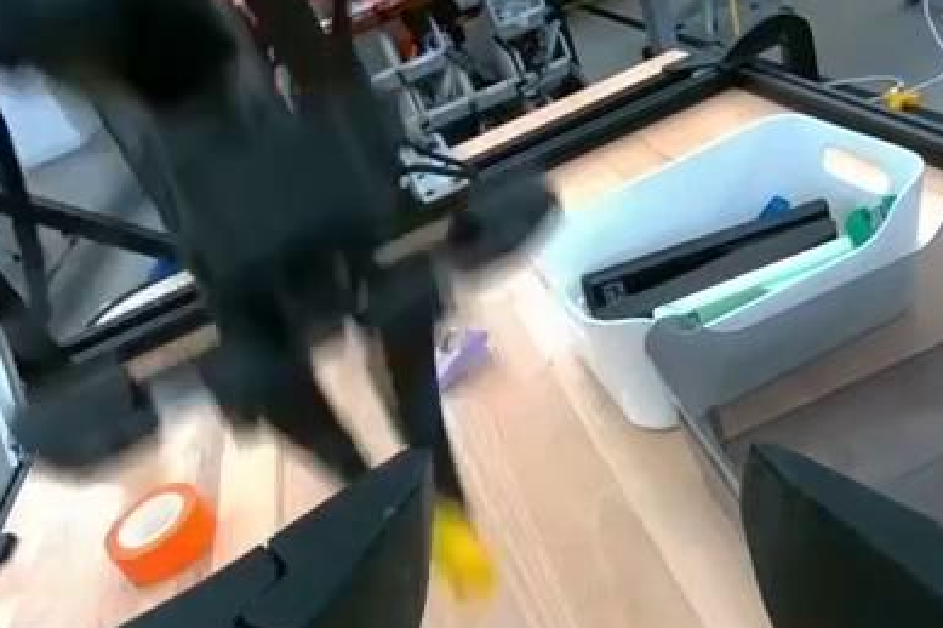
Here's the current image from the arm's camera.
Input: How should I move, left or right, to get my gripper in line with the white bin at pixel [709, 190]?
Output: right
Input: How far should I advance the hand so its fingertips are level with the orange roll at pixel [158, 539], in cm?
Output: 29.9 cm
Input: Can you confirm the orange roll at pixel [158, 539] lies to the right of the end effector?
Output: no
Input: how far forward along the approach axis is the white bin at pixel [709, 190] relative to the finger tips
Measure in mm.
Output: 412 mm
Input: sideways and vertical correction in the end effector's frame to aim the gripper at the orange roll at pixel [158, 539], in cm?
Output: left: 22.0 cm / down: 21.7 cm
